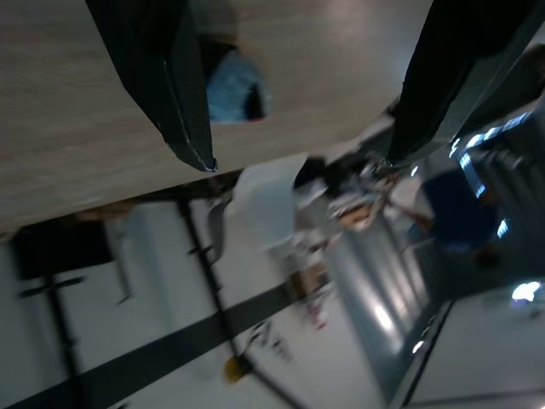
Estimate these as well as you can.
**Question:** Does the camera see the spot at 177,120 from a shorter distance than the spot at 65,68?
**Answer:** yes

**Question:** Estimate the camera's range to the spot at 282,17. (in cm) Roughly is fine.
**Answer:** Maybe 35 cm.

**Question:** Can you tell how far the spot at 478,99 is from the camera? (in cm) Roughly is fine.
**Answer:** 8 cm.

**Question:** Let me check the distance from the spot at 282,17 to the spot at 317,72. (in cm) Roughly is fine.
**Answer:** approx 15 cm

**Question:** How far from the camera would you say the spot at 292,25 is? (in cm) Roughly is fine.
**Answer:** 37 cm from the camera.

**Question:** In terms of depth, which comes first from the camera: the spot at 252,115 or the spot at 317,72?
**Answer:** The spot at 252,115 is in front.

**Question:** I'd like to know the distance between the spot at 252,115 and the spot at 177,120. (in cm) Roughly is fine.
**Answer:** I'd say 26 cm.

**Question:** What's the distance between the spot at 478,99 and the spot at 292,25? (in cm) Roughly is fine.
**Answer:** Close to 35 cm.

